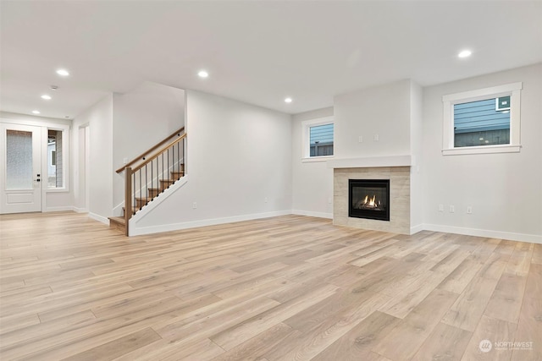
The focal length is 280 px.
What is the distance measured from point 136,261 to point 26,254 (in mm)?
1613

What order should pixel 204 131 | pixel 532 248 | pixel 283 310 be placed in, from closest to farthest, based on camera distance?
1. pixel 283 310
2. pixel 532 248
3. pixel 204 131

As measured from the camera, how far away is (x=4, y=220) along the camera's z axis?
6395 mm

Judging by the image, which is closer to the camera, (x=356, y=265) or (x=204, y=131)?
(x=356, y=265)

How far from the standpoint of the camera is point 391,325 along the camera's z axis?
5.97ft

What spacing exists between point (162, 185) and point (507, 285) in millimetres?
5827

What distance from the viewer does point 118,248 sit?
12.5 feet

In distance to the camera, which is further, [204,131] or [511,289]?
[204,131]

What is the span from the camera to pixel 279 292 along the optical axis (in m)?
2.34

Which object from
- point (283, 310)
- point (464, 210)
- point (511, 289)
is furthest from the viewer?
point (464, 210)

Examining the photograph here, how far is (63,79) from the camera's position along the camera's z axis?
4.87m

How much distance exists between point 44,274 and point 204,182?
313 centimetres

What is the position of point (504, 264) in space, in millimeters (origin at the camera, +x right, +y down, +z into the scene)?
(2637, 948, 3137)

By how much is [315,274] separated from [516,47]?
3933 millimetres

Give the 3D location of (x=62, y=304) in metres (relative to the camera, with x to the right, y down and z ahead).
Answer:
(-1.60, 0.95, 2.13)

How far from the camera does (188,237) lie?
14.7ft

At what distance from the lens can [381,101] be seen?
5.13m

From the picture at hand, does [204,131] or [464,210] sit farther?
[204,131]

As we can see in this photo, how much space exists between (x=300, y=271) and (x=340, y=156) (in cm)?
340

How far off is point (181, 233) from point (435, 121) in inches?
197

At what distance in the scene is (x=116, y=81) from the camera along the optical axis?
16.3ft

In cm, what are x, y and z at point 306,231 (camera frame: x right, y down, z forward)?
(64, 93, 509)

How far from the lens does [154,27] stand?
3133 mm
